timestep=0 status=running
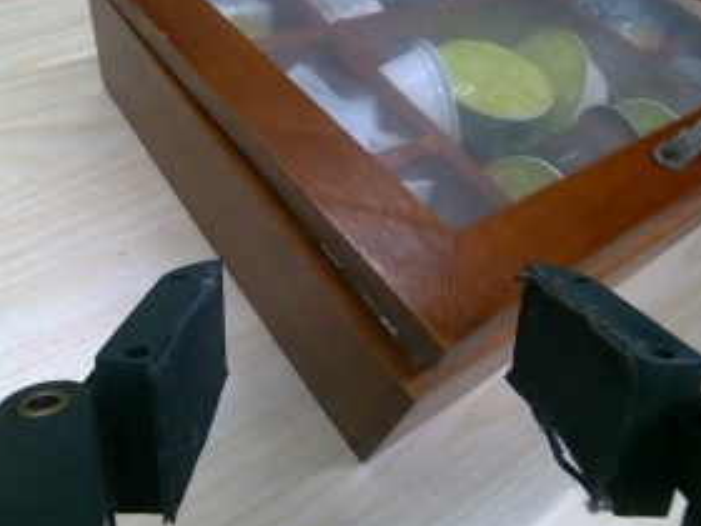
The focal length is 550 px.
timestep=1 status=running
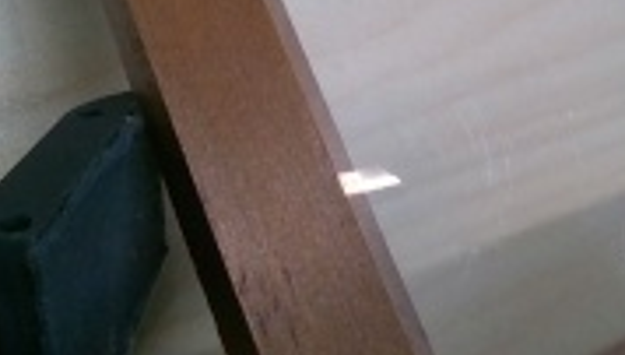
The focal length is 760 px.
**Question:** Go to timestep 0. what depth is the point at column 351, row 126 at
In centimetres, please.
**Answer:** 17.3 centimetres.

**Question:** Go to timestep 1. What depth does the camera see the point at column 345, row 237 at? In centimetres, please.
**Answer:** 7.9 centimetres.

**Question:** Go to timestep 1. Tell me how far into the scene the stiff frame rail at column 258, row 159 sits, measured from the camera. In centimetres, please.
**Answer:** 7.9 centimetres.

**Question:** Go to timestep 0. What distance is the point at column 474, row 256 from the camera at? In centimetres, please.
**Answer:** 12.4 centimetres.

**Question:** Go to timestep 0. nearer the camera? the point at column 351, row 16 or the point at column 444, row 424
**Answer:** The point at column 444, row 424.

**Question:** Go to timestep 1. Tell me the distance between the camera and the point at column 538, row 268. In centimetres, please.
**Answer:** 15.4 centimetres.

